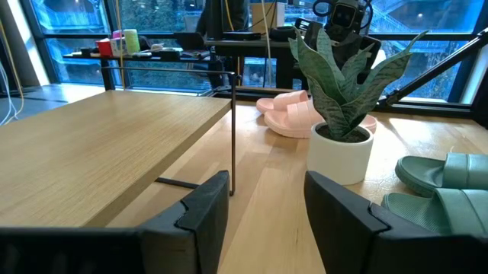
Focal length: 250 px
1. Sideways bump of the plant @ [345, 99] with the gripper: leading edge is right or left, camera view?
Right
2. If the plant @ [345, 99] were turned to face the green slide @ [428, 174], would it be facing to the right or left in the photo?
Right
